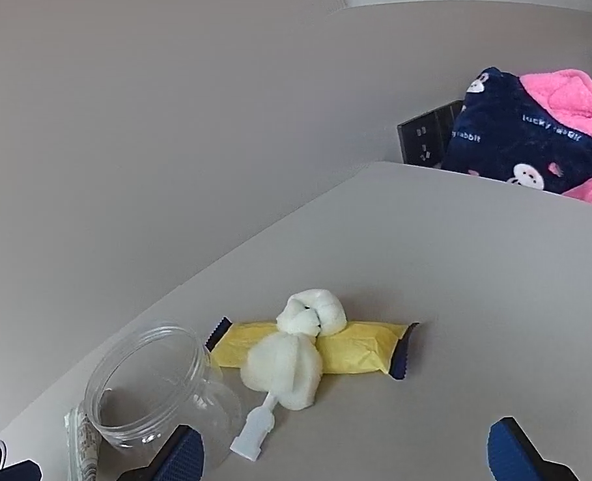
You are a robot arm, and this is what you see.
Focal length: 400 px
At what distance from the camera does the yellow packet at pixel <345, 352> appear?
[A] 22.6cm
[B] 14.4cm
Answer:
A
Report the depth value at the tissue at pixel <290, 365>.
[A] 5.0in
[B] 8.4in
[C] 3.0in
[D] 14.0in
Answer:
B
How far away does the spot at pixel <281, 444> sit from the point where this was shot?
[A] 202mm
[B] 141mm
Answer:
A
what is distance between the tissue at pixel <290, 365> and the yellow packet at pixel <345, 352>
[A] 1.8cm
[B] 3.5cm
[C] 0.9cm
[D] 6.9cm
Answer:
B
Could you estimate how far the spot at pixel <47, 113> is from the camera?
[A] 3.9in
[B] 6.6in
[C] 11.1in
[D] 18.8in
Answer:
C
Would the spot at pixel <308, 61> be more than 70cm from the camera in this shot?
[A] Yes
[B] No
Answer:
B
